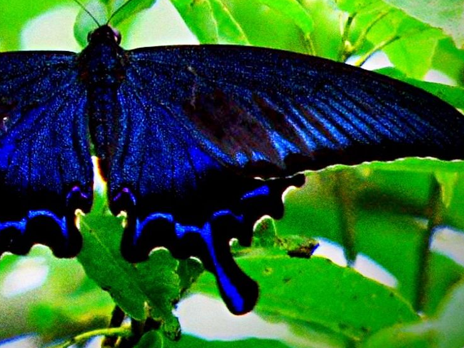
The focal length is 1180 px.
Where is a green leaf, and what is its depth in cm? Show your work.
Pixel: (319, 294)
Opposite edges: (202, 277), (416, 318)
Size in the image = sqrt((416 - 202)^2 + (318 - 277)^2) = 218 px
Physical size: about 2.9 cm
Depth = focal length * physical size / size in the image = 1180 * 2.9 / 218 = 15.7 cm
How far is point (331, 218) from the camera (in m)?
0.225
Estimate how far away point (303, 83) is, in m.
0.164
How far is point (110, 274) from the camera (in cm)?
15.3
